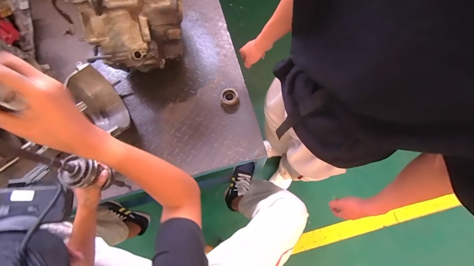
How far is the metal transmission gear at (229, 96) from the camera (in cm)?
88.4
